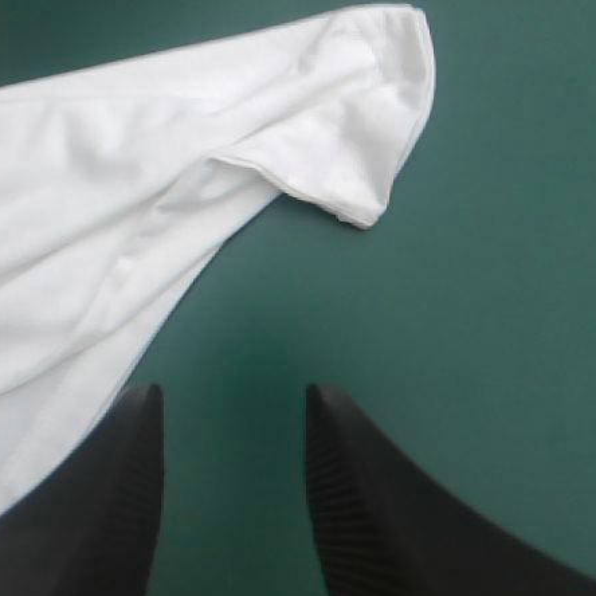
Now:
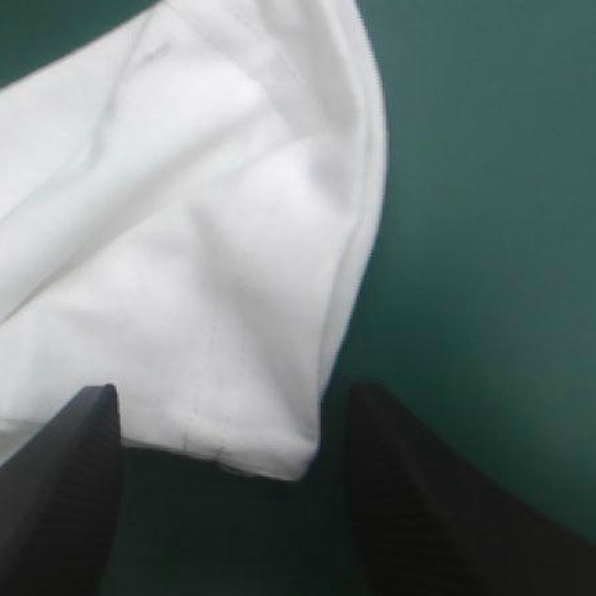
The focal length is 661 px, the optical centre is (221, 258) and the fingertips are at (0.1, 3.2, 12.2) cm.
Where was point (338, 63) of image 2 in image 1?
[419, 53]
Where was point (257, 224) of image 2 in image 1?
[377, 111]
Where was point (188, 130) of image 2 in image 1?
[342, 70]
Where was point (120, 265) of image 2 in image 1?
[306, 121]
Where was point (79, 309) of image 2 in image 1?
[289, 135]
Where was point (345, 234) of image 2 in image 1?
[416, 118]
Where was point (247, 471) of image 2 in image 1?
[351, 218]
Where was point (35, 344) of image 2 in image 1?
[270, 145]
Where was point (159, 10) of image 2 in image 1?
[339, 12]
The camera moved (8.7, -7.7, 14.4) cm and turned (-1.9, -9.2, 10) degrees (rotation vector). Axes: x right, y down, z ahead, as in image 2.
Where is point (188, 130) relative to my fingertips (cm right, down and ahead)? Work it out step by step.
Same point in image 1: (342, 70)
Lens distortion: small
Without the rotation = (342, 70) rotated by (1.9, 9.2, -10) degrees = (418, 9)
Disparity in x = 418 - 188 = 230 px
Pixels from centre = 418 - 221 = 197 px
Depth = (focal length * move right - pixels from centre * move ahead) / disparity = (661 * 8.7 - 197 * 14.4) / 230 = (5750.7 - 2836.8) / 230 = 2913.9 / 230 = 12.7 cm
Right of the camera = (x - centre x) * depth / focal length = (188 - 221) * 12.7 / 661 = -0.6 cm
Down from the camera = (y - centre y) * depth / focal length = (130 - 258) * 12.7 / 661 = -2.5 cm
Offset = (right, down, depth) - fingertips = (-0.6, -2.5, 12.7) - (0.1, 3.2, 12.2) = (-0.7, -5.7, 0.5) cm
Would closing now pinch that exact spot? no
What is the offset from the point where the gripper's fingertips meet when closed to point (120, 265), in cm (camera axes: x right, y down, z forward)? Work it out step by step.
Same point in image 1: (306, 121)
Lens distortion: small
Without the rotation = (306, 121) rotated by (1.9, 9.2, -10) degrees = (389, 71)
Disparity in x = 389 - 120 = 269 px
Pixels from centre = 389 - 221 = 168 px
Depth = (focal length * move right - pixels from centre * move ahead) / disparity = (661 * 8.7 - 168 * 14.4) / 269 = (5750.7 - 2419.2) / 269 = 3331.5 / 269 = 12.4 cm
Right of the camera = (x - centre x) * depth / focal length = (120 - 221) * 12.4 / 661 = -1.9 cm
Down from the camera = (y - centre y) * depth / focal length = (265 - 258) * 12.4 / 661 = 0.1 cm
Offset = (right, down, depth) - fingertips = (-1.9, 0.1, 12.4) - (0.1, 3.2, 12.2) = (-2.0, -3.1, 0.2) cm
Would closing now pinch that exact spot? no
